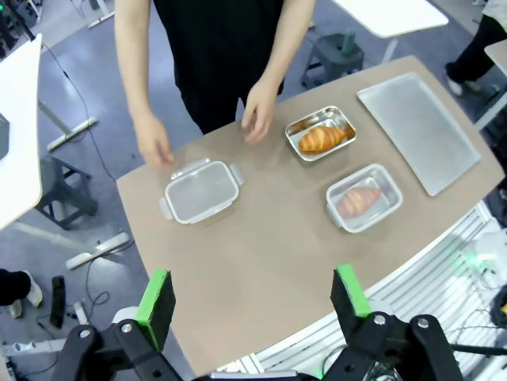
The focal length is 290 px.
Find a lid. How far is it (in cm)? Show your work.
Location: (200, 191)
Edges: (167, 208), (237, 171)
Span in the image = √((237 − 167)² + (208 − 171)²) = 79 px
Real span ≈ 21.6 cm
Depth = focal length × real span / span in the image = 290 × 21.6 / 79 = 79.3 cm
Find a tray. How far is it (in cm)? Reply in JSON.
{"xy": [419, 128], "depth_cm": 82.3}
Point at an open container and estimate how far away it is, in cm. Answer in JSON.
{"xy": [321, 133], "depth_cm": 76.7}
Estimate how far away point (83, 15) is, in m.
2.411
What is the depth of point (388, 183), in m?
0.710
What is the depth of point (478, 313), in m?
0.733
